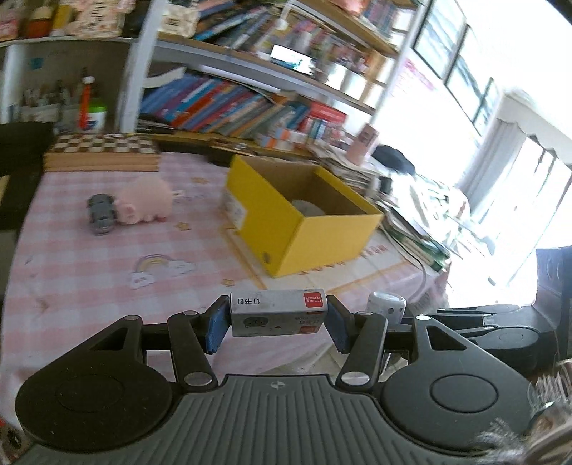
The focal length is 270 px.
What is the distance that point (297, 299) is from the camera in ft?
0.45

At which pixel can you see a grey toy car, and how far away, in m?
(100, 211), 0.338 m

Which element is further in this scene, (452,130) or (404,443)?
(452,130)

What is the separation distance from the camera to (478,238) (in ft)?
7.10

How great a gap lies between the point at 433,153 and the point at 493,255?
58.92 inches

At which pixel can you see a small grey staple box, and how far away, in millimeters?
(278, 312), 129 millimeters

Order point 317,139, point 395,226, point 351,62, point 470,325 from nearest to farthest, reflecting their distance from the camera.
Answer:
1. point 470,325
2. point 395,226
3. point 351,62
4. point 317,139

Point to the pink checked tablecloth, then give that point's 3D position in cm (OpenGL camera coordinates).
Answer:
(107,258), at (-24.1, -2.9, -32.5)

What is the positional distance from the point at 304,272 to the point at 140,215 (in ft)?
0.96

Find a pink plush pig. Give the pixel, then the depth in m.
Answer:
[144,200], 0.383 m

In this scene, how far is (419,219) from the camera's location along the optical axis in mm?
1763

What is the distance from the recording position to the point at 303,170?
61.0cm

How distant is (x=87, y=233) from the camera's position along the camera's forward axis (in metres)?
0.34

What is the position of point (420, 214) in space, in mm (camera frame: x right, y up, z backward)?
(1073, 174, -1773)

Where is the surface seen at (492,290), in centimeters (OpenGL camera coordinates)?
(307.9, -75.5, -282.4)

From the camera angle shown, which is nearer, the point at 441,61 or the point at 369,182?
the point at 369,182

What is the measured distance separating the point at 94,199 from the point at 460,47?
2.50 m

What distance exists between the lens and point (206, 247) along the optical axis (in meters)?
0.43

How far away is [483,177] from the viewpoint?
2.93 meters

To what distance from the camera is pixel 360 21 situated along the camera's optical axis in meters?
0.69

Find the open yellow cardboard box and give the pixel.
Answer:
(321,229)

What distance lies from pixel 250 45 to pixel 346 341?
2.897 feet

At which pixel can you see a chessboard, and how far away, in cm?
[102,150], 47.6 cm
